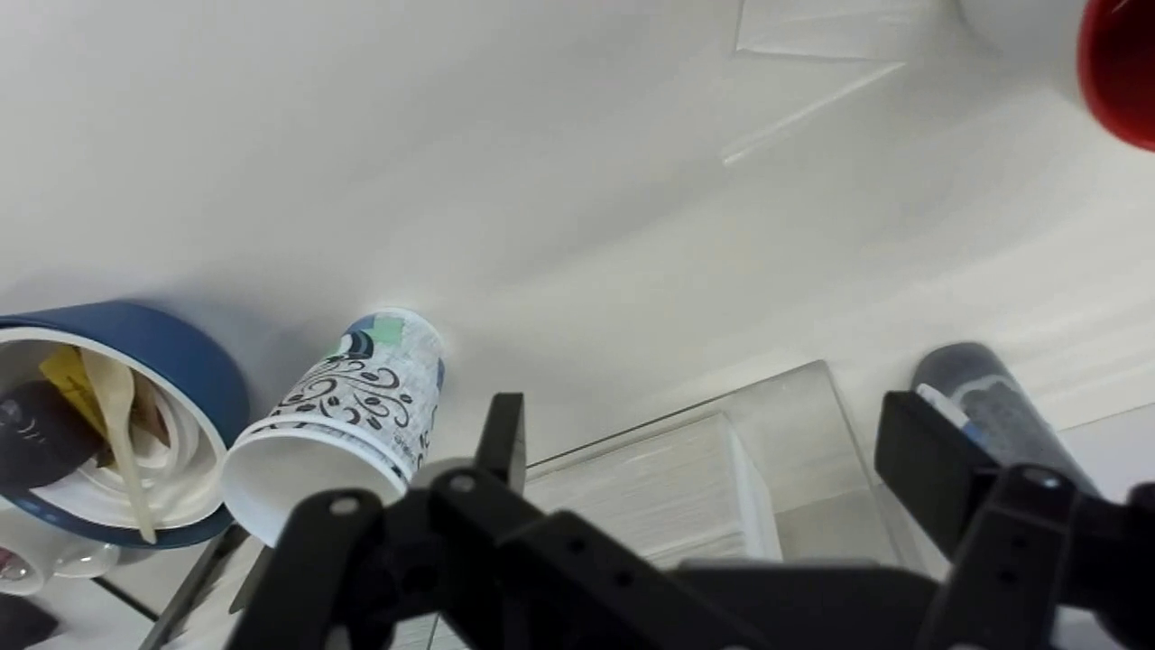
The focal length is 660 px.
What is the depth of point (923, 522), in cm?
14.0
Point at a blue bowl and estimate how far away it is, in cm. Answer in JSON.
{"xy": [203, 366], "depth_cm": 37.8}
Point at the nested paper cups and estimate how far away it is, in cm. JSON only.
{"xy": [362, 392], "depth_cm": 30.8}
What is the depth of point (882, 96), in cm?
29.9
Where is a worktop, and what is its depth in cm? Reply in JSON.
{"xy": [559, 227], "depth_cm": 34.9}
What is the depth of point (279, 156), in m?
0.339
